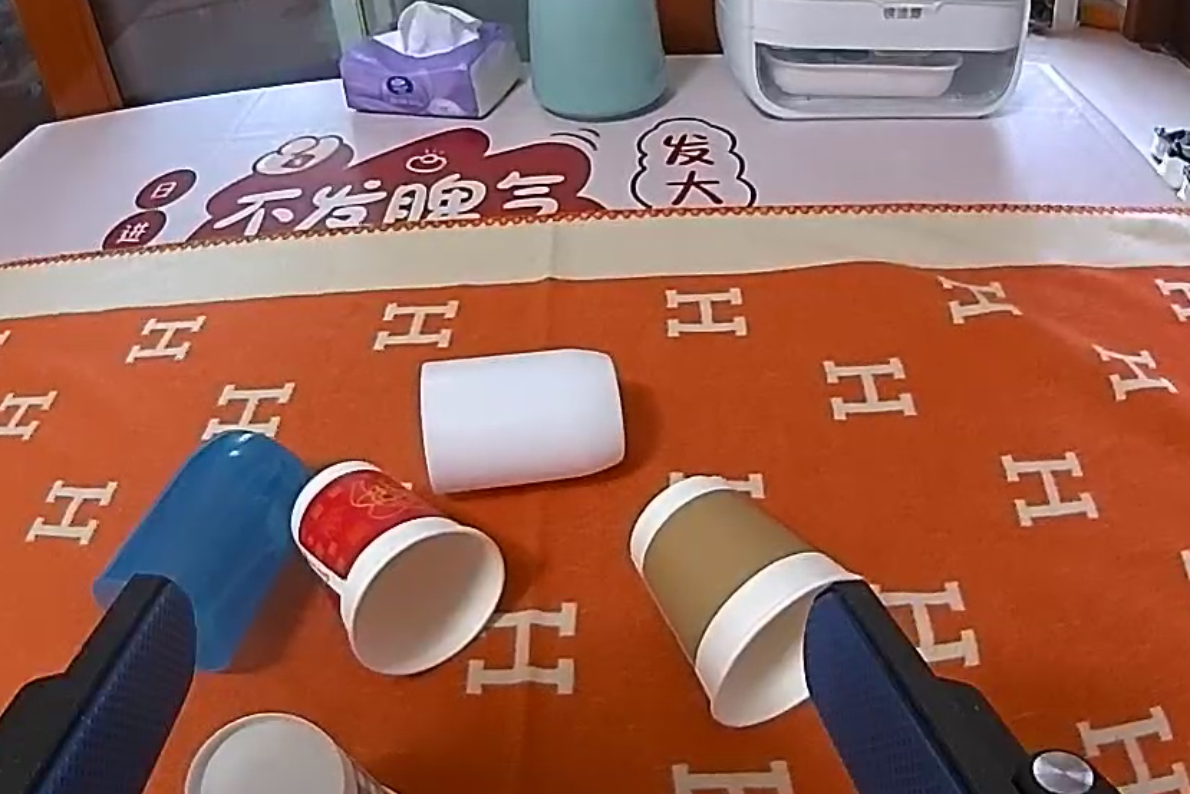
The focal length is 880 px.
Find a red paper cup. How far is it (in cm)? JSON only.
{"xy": [417, 580], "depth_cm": 35.5}
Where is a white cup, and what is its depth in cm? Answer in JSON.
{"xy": [520, 418], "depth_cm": 41.5}
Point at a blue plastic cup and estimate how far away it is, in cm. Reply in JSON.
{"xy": [217, 534], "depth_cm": 37.6}
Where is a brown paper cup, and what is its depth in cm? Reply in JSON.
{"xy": [728, 573], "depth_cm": 31.8}
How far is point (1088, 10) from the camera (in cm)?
278.3
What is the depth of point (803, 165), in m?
0.652
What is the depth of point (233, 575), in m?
0.372
